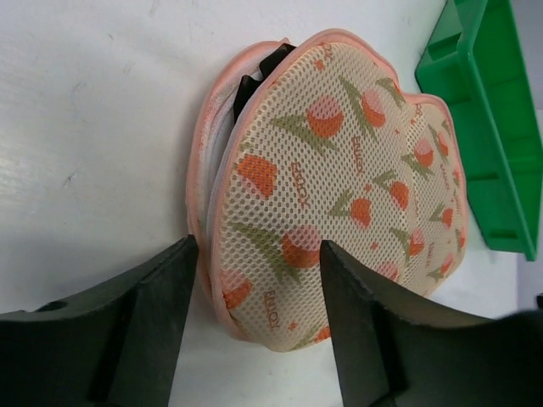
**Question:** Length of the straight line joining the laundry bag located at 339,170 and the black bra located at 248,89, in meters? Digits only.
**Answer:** 0.065

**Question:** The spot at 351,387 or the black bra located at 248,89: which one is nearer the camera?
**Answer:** spot at 351,387

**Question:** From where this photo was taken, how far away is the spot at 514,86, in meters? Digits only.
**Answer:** 0.540

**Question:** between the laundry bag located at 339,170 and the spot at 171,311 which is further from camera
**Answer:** laundry bag located at 339,170

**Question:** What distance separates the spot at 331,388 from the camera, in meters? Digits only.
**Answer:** 0.253

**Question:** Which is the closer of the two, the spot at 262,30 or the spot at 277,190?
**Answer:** spot at 277,190

